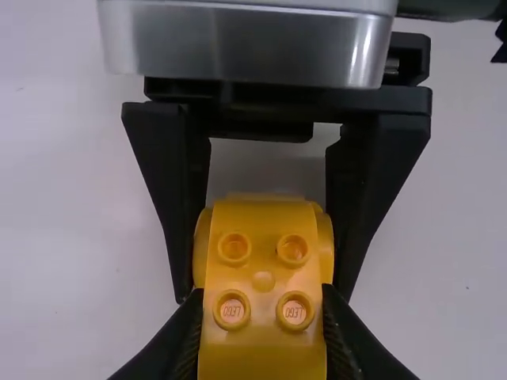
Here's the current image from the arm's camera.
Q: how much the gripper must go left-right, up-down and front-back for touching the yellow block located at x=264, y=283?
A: right 0.1 centimeters, then up 1.3 centimeters, then back 0.4 centimeters
